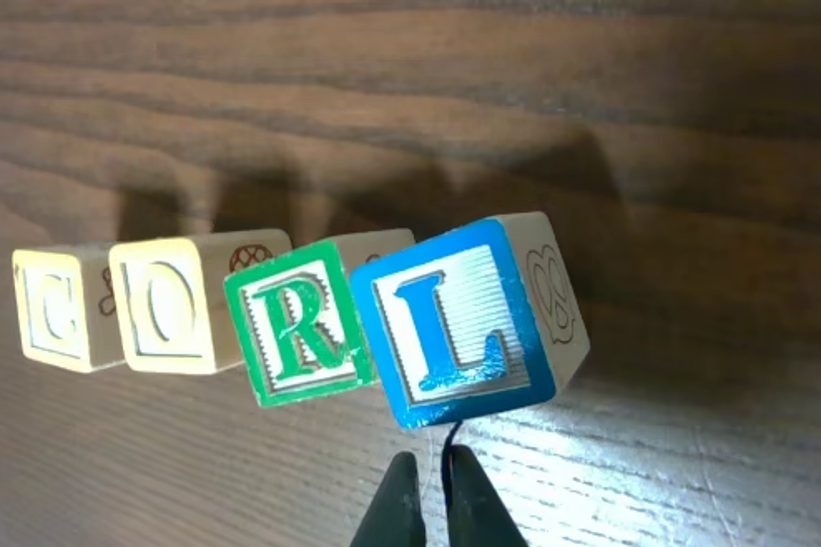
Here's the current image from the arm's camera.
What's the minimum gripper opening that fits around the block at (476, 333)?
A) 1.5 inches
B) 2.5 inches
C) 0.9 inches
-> A
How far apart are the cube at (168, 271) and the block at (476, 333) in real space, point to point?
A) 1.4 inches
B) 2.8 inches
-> B
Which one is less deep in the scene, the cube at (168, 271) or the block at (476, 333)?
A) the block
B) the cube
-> A
